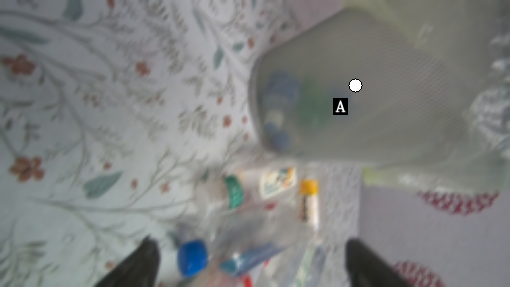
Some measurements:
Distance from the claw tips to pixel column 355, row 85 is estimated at 0.210 m.
